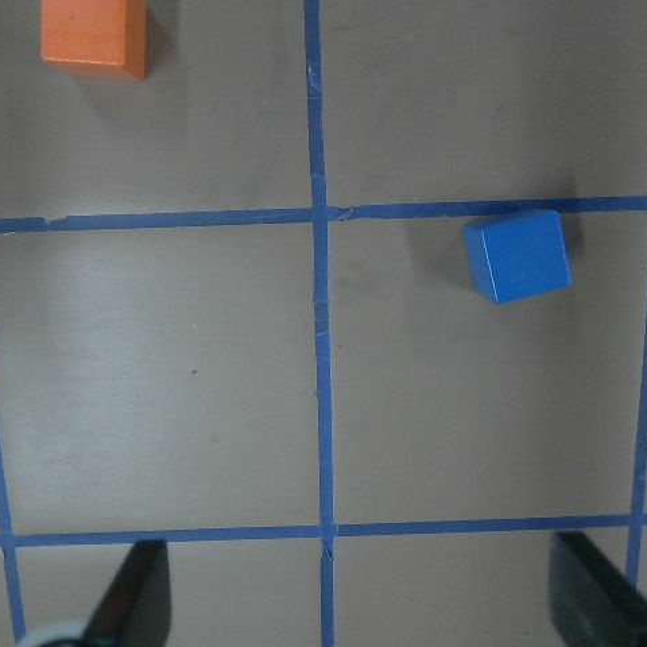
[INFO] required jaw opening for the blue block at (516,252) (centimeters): 6.0
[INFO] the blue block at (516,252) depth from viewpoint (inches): 15.3
